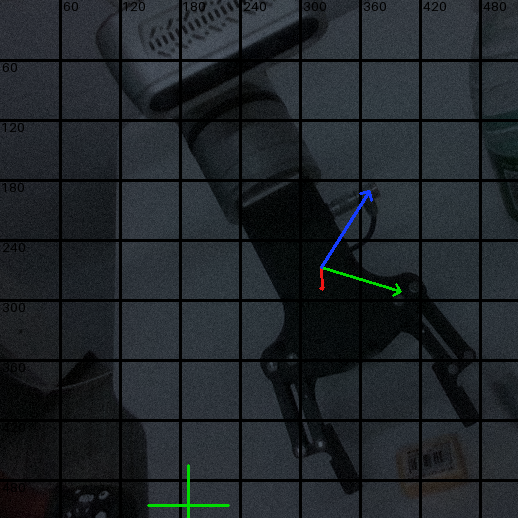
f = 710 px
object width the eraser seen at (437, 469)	0.033 m
